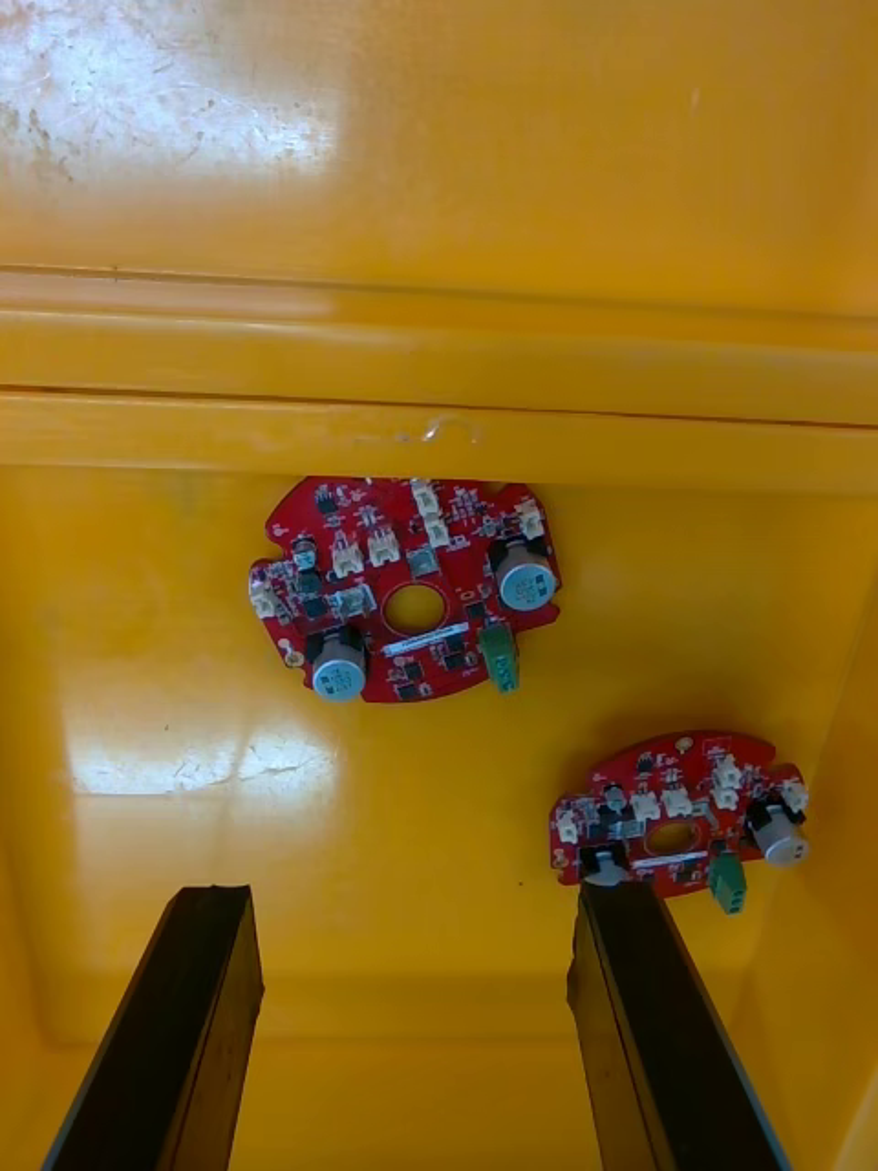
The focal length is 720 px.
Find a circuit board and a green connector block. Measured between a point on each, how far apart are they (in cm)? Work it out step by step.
Circuit board: pixel (337, 555), depth ≈ 21.0 cm
Green connector block: pixel (727, 880), depth ≈ 26.8 cm
Gap in the image plane ≈ 18.5 cm
Depth gap = 26.8 - 21.0 = 5.8 cm
Distance = sqrt(gap in the image plane^2 + depth gap^2) = sqrt(18.5^2 + 5.8^2) = 19.4 cm
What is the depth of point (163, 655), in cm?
23.4
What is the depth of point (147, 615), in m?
0.229
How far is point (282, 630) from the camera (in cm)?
22.4
